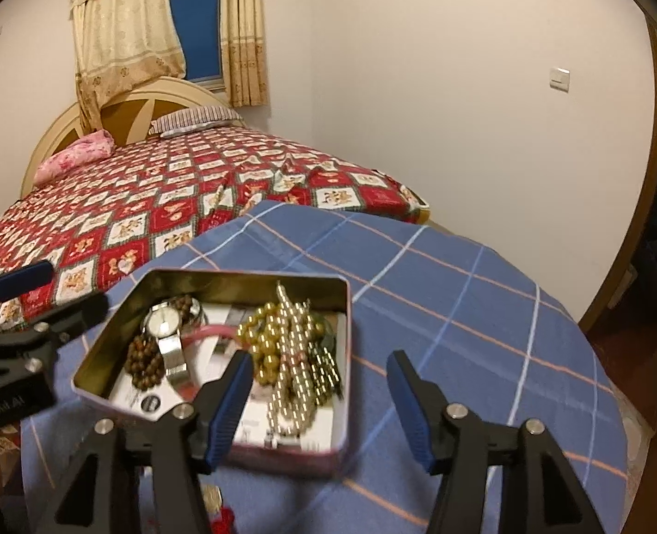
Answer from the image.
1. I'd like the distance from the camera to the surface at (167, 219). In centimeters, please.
41.8 centimeters
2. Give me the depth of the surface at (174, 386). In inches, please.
6.6 inches
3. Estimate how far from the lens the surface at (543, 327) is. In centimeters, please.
23.4 centimeters
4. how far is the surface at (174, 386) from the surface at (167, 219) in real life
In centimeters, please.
34.3 centimeters
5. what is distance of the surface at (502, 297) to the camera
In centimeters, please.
27.6 centimeters
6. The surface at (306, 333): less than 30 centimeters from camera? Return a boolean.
true
